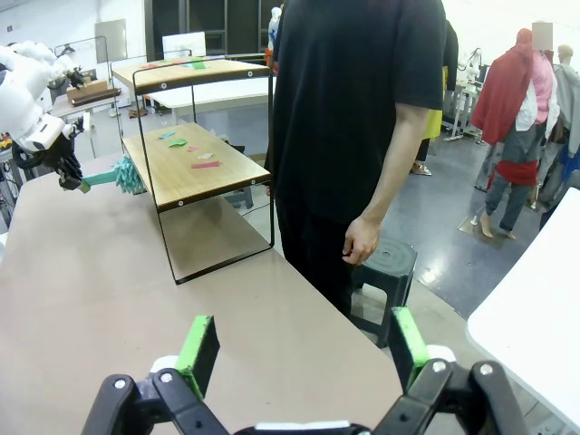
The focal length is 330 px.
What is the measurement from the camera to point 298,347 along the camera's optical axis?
0.457 m

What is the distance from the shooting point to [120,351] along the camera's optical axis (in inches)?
16.74

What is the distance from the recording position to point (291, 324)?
0.492 m

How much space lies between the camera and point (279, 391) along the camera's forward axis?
0.394 metres

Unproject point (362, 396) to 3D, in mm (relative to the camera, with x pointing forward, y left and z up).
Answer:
(388, -97, -228)

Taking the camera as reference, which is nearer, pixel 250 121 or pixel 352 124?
pixel 352 124

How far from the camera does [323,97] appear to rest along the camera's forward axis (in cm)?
61.8

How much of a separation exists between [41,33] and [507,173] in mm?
6925

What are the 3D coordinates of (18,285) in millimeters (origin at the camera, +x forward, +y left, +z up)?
(507, 571, -126)

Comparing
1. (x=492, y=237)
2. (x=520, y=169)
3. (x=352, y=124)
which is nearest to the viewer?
(x=352, y=124)

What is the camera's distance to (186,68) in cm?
47.1

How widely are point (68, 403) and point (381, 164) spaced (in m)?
0.718

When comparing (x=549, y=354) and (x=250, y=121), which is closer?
(x=549, y=354)

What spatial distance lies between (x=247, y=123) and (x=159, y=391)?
3.920 meters

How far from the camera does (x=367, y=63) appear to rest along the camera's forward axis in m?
0.544

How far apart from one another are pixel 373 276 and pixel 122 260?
3.206 ft

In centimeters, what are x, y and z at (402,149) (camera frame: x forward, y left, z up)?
(57.8, -21.2, 14.4)

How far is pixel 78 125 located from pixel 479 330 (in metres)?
0.857

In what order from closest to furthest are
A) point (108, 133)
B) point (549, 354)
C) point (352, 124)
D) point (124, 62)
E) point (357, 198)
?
1. point (549, 354)
2. point (352, 124)
3. point (357, 198)
4. point (108, 133)
5. point (124, 62)

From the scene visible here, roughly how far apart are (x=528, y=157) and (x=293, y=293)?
2.112 m

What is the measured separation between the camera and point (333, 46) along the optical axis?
0.557 m

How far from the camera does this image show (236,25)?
6.463 m

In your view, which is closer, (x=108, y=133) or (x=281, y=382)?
(x=281, y=382)
